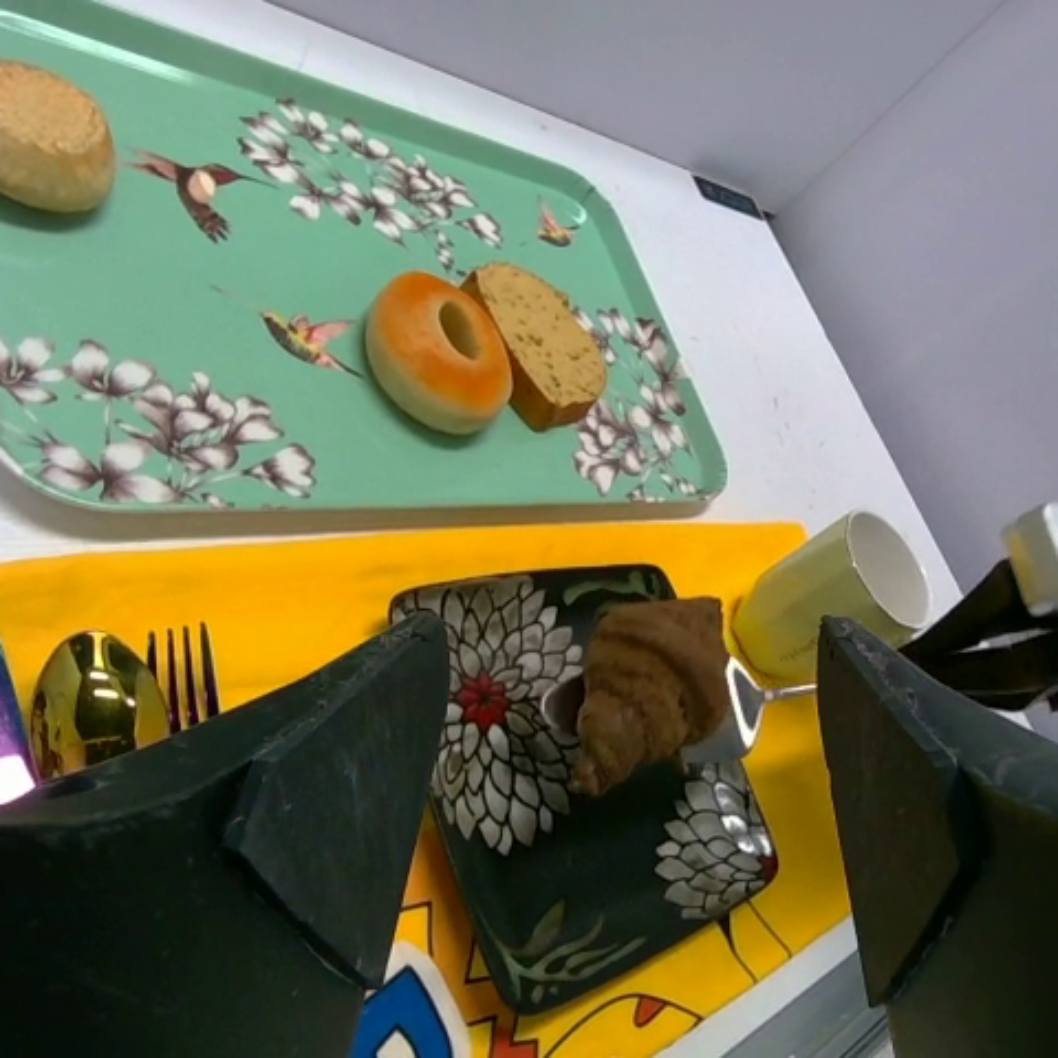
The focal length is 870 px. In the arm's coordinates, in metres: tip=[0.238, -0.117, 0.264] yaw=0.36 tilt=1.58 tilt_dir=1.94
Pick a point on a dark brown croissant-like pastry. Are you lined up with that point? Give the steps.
Dark brown croissant-like pastry: at (655, 671)
Where the gripper would land if lowered vertically: (182, 935)
Offset right in the picture ≈ 0.125 m
Offset up in the picture ≈ 0.109 m
Picture right, in the arm's axes = (cos(yaw), sin(yaw)) = (cos(0.36), sin(0.36)) = (0.936, 0.352)
Picture up, in the arm's axes = (-sin(yaw), cos(yaw)) = (-0.352, 0.936)
Move = offset right × picture right + offset up × picture up = 0.125 × (0.936, 0.352) + 0.109 × (-0.352, 0.936) = (0.079, 0.146) m
New position = tip + move = (0.238, -0.117) + (0.079, 0.146) = (0.317, 0.029) m
Distance to move = √(0.079² + 0.146²) = 0.166 m
Lined up (within 0.02 m)? 0.166 ≥ 0.02, so no
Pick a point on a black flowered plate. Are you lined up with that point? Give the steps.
Black flowered plate: at (580, 887)
Where the gripper would land if lowered vertically: (182, 935)
Offset right in the picture ≈ 0.162 m
Offset up in the picture ≈ 0.051 m
Picture right, in the arm's axes = (cos(yaw), sin(yaw)) = (cos(0.36), sin(0.36)) = (0.936, 0.352)
Picture up, in the arm's axes = (-sin(yaw), cos(yaw)) = (-0.352, 0.936)
Move = offset right × picture right + offset up × picture up = 0.162 × (0.936, 0.352) + 0.051 × (-0.352, 0.936) = (0.134, 0.105) m
New position = tip + move = (0.238, -0.117) + (0.134, 0.105) = (0.372, -0.012) m
Distance to move = √(0.134² + 0.105²) = 0.170 m
Lined up (within 0.02 m)? 0.170 ≥ 0.02, so no
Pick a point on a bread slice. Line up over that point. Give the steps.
Bread slice: at (556, 362)
Where the gripper would land if lowered vertically: (182, 935)
Offset right in the picture ≈ 0.097 m
Offset up in the picture ≈ 0.356 m
Picture right, in the arm's axes = (cos(yaw), sin(yaw)) = (cos(0.36), sin(0.36)) = (0.936, 0.352)
Picture up, in the arm's axes = (-sin(yaw), cos(yaw)) = (-0.352, 0.936)
Move = offset right × picture right + offset up × picture up = 0.097 × (0.936, 0.352) + 0.356 × (-0.352, 0.936) = (-0.035, 0.367) m
New position = tip + move = (0.238, -0.117) + (-0.035, 0.367) = (0.203, 0.250) m
Distance to move = √((-0.035)² + 0.367²) = 0.369 m
Lined up to begin with (within 0.02 m)? 0.369 ≥ 0.02, so no
